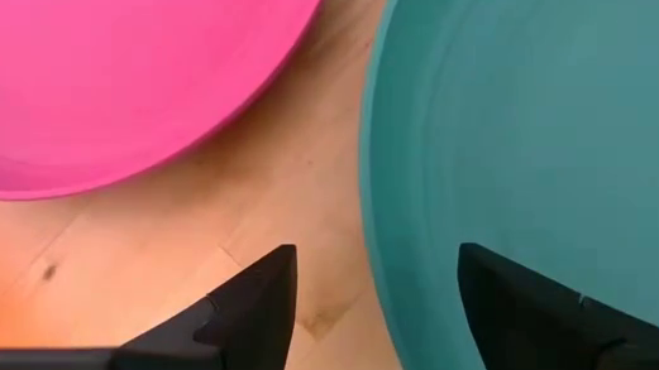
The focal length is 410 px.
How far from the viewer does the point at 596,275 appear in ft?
0.402

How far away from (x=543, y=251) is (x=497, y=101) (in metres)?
0.051

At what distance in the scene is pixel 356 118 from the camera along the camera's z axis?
0.466 ft

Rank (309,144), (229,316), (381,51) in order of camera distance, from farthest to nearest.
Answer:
(309,144), (381,51), (229,316)

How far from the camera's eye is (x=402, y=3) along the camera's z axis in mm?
120

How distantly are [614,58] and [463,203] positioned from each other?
0.234ft

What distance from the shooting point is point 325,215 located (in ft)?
0.446

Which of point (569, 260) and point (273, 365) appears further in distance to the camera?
point (569, 260)

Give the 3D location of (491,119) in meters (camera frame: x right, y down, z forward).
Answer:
(0.054, -0.022, 0.135)

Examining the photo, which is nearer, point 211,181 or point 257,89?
point 257,89

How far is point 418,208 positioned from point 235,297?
71 millimetres

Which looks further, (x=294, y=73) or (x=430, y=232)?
(x=294, y=73)

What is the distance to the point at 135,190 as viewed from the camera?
14.5 cm

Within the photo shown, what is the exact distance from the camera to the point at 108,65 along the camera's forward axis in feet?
0.511

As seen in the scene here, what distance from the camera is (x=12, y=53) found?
0.161 m

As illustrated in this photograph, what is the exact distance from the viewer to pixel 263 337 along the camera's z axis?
0.247ft

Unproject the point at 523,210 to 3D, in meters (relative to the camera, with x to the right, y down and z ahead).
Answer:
(0.062, 0.008, 0.129)

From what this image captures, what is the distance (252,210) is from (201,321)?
0.250ft

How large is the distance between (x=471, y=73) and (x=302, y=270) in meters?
0.086

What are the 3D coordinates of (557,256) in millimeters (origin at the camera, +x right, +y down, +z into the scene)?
(71, 22, 125)

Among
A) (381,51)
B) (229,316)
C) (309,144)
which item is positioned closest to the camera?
(229,316)

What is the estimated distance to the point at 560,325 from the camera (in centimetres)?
6.3

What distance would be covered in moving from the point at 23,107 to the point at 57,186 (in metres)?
0.057
